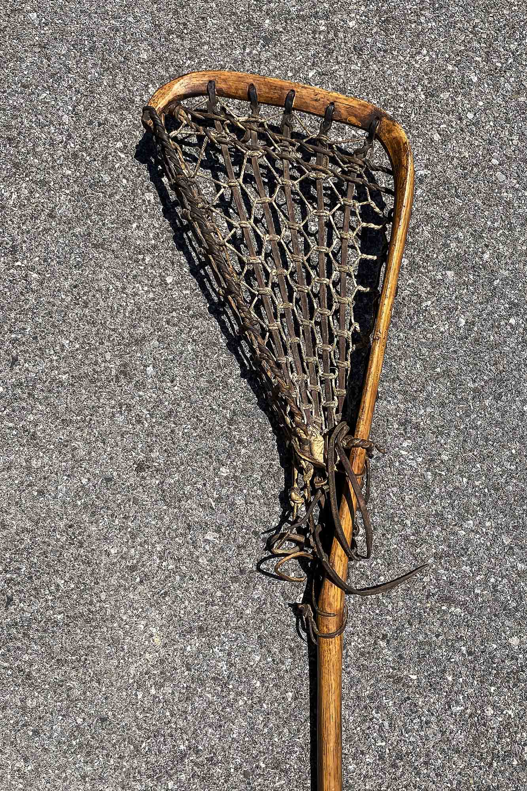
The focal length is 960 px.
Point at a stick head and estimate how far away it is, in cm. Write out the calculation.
Pixel: (293, 242)
Edges: (253, 76), (368, 554)
Span in the image = √((368 - 253)² + (554 - 76)²) = 492 px
Physical span ≈ 49.1 cm
Distance from the camera = focal length × physical span / span in the image = 960 × 49.1 / 492 = 95.8 cm
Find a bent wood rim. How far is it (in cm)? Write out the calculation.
Pixel: (395, 248)
Edges: (297, 82), (340, 616)
Span in the image = √((340 - 297)² + (616 - 82)²) = 536 px
Physical span ≈ 52.7 cm
Distance from the camera = focal length × physical span / span in the image = 960 × 52.7 / 536 = 94.4 cm
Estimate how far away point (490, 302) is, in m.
1.06
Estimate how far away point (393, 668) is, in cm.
102.6
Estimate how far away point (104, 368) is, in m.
1.01
